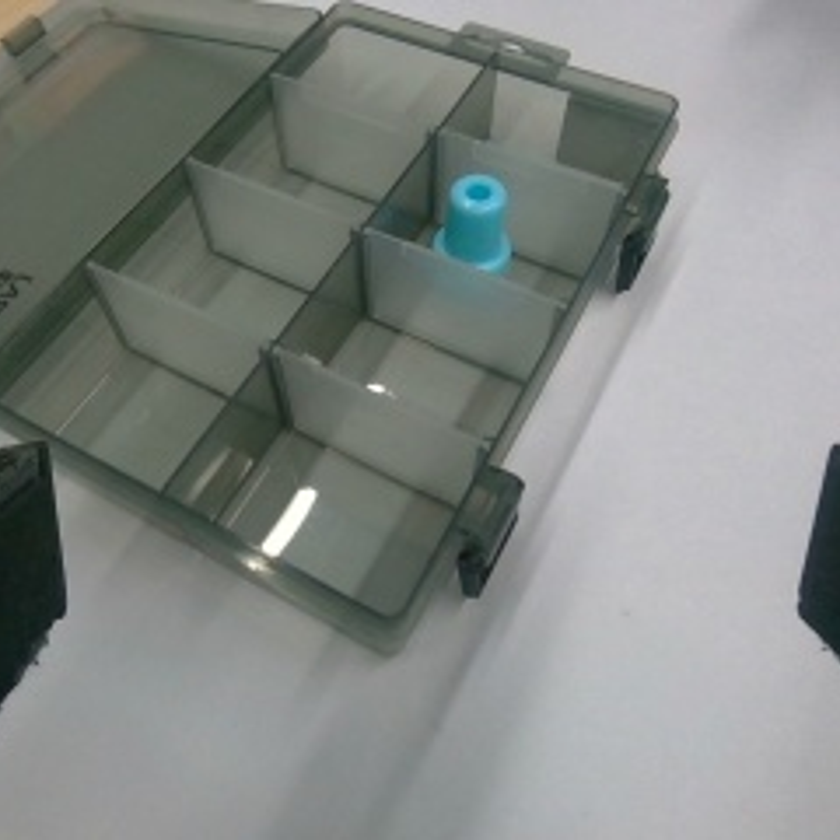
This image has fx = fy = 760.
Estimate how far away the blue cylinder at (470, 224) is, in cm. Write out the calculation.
True size ≈ 1.7 cm
Opposite edges: (446, 224), (502, 224)
Size in pixels = 502 - 446 = 56 px
Depth = focal length · true size / size in pixels = 760 · 1.7 / 56 = 23.1 cm
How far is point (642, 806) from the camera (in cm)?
18.3
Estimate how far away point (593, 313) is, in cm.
25.7
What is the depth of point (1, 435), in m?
0.24
